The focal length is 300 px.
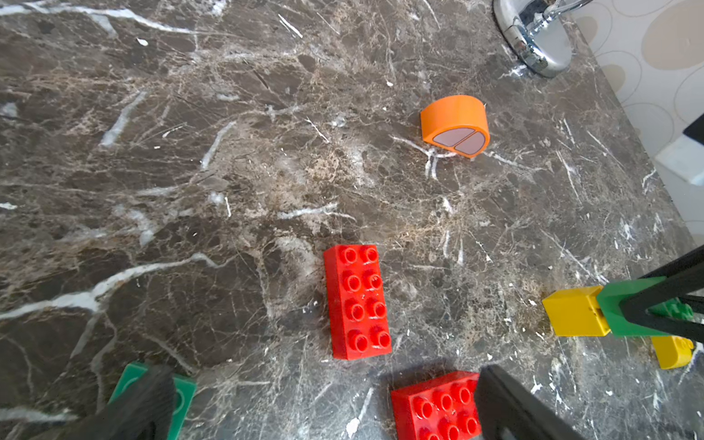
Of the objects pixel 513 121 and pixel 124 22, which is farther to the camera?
pixel 513 121

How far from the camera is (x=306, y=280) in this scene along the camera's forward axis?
19.8 centimetres

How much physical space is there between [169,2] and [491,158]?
0.323 m

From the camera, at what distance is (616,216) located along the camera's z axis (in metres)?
0.444

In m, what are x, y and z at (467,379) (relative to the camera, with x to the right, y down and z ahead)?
(0.077, 0.102, 0.220)

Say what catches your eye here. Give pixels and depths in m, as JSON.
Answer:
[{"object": "longer red brick", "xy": [357, 302], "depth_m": 0.191}]

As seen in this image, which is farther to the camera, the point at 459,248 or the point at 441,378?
the point at 459,248

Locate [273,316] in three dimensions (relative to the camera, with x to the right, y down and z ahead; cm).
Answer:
(-4.8, 5.4, 18.1)

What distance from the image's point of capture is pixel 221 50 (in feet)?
0.699

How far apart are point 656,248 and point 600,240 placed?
14.4cm

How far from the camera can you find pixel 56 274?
13.3 centimetres

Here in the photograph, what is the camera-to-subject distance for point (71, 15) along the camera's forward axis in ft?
0.550

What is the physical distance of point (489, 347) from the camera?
261mm

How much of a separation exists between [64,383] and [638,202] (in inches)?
26.19

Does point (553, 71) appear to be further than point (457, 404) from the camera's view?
Yes

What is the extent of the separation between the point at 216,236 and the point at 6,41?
6.00 inches

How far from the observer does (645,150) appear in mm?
634

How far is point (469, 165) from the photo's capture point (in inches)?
12.56
